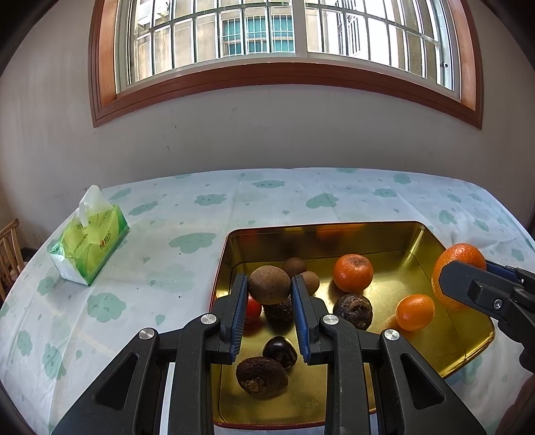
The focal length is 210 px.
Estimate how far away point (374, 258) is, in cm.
22.9
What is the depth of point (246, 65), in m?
0.429
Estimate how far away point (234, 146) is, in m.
0.572
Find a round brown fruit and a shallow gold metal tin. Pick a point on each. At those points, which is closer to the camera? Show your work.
Round brown fruit: pixel (268, 281), depth ≈ 11.2 cm
Shallow gold metal tin: pixel (404, 251), depth ≈ 23.0 cm
Depths: 11.2 < 23.0
Closer: round brown fruit
